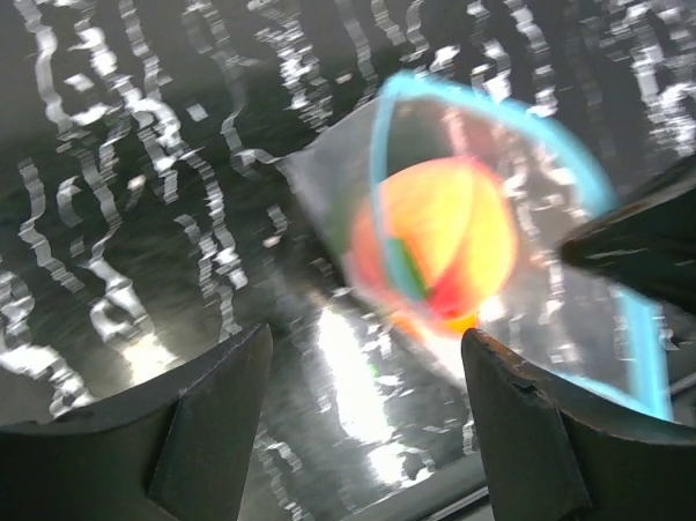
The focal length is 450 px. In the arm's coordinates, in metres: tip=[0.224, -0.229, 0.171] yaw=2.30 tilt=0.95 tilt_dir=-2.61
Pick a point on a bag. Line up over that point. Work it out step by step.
Bag: pixel (443, 193)
Going straight down, the gripper lands at: (303, 322)
Gap right in the image ~ 0.043 m
Gap up in the image ~ 0.061 m
Image right, in the arm's axes = (cos(yaw), sin(yaw)) = (cos(2.30), sin(2.30)) = (-0.666, 0.746)
Image up, in the arm's axes = (-sin(yaw), cos(yaw)) = (-0.746, -0.666)
Move = gap right * image right + gap up * image up = 0.043 * (-0.666, 0.746) + 0.061 * (-0.746, -0.666) = (-0.074, -0.009) m
Goal = tip + move = (0.224, -0.229) + (-0.074, -0.009) = (0.150, -0.238) m
Length of the move = sqrt((-0.074)**2 + (-0.009)**2) = 0.075 m
Lined up to begin with (within 0.02 m)? 0.075 >= 0.02, so no
